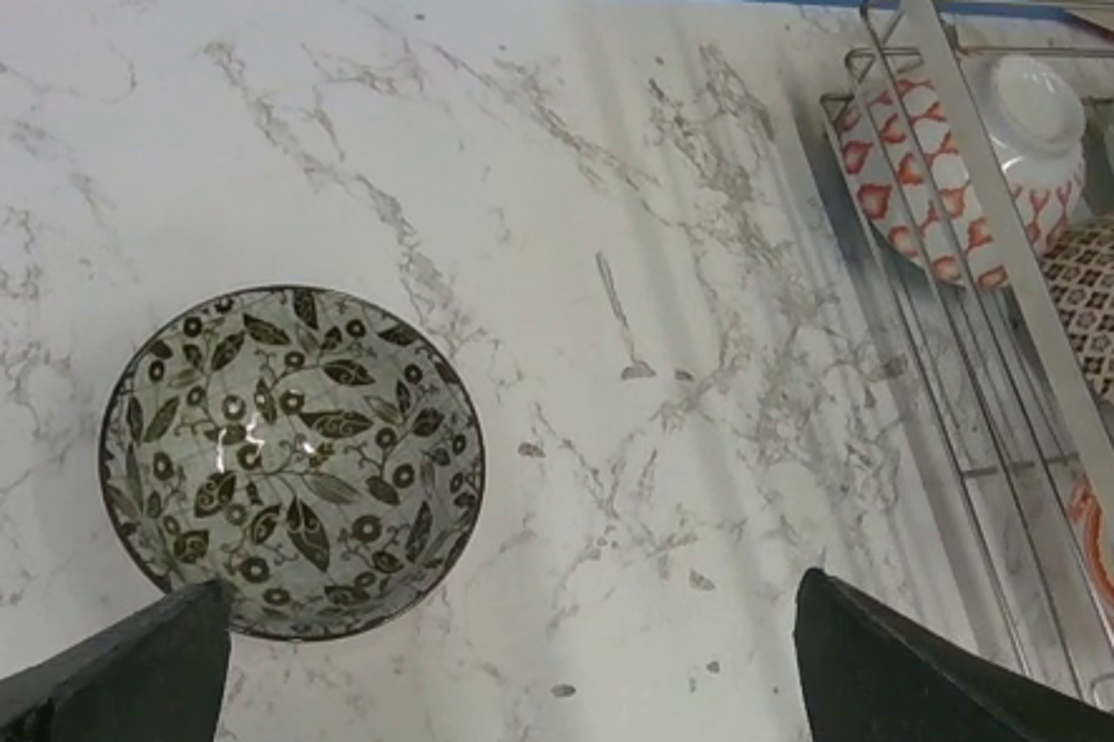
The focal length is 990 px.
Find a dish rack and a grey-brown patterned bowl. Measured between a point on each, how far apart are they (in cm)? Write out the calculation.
Dish rack: at (1022, 431), depth ≈ 46.7 cm
Grey-brown patterned bowl: at (290, 451), depth ≈ 35.3 cm
Offset across the image ≈ 32.1 cm
Depth offset = 46.7 − 35.3 = 11.4 cm
Distance = √(offset across the image² + depth offset²) = √(32.1² + 11.4²) = 34.1 cm
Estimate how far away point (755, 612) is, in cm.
39.6
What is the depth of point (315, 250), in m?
0.394
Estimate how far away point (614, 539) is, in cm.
38.9
